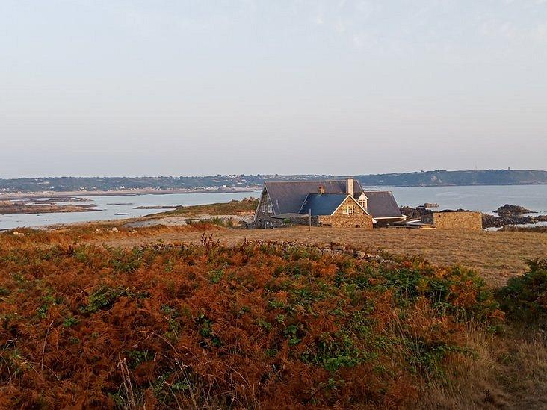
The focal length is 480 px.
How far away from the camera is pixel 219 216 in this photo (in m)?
47.4

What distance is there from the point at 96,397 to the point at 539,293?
21.1 ft

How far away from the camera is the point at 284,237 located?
64.6ft

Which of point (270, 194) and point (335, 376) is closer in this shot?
point (335, 376)

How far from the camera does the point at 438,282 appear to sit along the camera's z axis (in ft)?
25.4

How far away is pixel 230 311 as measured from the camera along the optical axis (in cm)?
636

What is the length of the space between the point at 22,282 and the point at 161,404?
4695 millimetres

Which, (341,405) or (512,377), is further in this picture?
(512,377)

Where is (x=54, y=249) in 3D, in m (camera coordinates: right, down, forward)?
(-5.25, 1.08, 11.51)

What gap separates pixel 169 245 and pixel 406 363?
27.9ft

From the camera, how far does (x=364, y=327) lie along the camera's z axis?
5965 mm

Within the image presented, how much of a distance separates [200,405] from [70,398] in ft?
4.28

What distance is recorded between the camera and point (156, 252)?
36.6 feet

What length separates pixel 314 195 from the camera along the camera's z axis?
37771 millimetres

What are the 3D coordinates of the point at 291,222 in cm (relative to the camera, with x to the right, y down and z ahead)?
(128, 121, 3325)

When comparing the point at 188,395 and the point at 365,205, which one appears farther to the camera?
the point at 365,205

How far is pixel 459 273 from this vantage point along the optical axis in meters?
8.13

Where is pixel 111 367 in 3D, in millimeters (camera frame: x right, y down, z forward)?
(-1825, 1832, 5404)

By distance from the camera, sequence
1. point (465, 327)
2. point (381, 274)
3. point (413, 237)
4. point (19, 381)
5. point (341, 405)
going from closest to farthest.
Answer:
point (341, 405)
point (19, 381)
point (465, 327)
point (381, 274)
point (413, 237)

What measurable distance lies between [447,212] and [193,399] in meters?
35.3

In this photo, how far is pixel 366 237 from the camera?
2005cm

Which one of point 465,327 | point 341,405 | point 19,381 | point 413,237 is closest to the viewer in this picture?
point 341,405

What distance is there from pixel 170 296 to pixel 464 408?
4.26 metres
